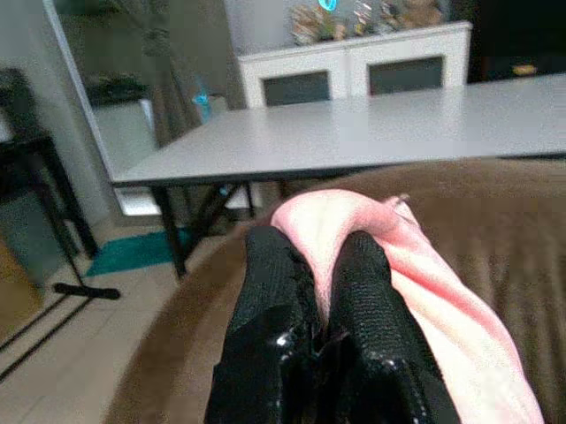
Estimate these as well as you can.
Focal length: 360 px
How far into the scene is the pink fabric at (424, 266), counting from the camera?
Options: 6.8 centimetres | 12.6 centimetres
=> 12.6 centimetres
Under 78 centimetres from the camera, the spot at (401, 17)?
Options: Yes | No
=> No
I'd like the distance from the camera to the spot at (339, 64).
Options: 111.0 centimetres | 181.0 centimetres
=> 111.0 centimetres
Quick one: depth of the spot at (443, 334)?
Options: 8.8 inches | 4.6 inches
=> 4.6 inches
